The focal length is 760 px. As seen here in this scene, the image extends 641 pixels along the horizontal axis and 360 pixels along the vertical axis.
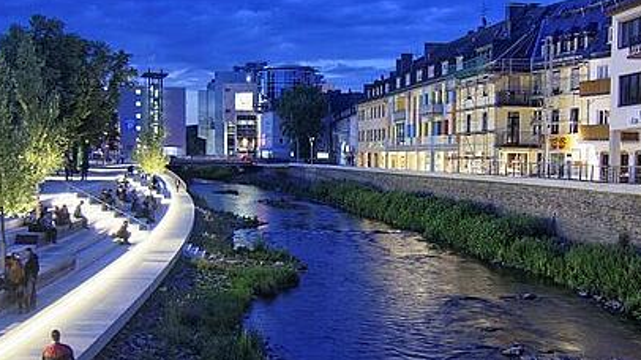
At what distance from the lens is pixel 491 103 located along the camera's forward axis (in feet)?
213

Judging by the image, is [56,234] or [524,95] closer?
[56,234]

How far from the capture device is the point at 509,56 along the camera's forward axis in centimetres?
6704

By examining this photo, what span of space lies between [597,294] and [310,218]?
3263 cm

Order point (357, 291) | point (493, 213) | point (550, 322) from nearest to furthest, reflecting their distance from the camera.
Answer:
1. point (550, 322)
2. point (357, 291)
3. point (493, 213)

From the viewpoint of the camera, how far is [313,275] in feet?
107

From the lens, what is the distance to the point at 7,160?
20.7 meters

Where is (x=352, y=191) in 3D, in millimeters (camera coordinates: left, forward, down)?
(-2924, 69054, 1099)

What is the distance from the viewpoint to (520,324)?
24.1m

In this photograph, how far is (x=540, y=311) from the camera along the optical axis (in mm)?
25832

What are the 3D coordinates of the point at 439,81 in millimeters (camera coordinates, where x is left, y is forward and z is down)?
(-12038, 77513, -9942)

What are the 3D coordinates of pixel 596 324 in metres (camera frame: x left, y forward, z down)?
(-8.71, 24.05, 4.58)

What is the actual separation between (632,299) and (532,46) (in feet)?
147

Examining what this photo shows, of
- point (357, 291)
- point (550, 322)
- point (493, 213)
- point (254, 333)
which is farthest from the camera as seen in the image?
point (493, 213)

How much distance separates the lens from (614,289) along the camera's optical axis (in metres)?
27.4

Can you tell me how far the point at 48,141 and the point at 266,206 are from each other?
45.9m

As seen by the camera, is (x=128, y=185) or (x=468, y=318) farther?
(x=128, y=185)

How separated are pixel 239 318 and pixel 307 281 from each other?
8248 mm

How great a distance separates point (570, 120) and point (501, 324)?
4030 centimetres

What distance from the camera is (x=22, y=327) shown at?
635 inches

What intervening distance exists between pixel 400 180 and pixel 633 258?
3628cm

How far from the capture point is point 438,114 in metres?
77.6

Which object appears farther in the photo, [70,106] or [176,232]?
[70,106]
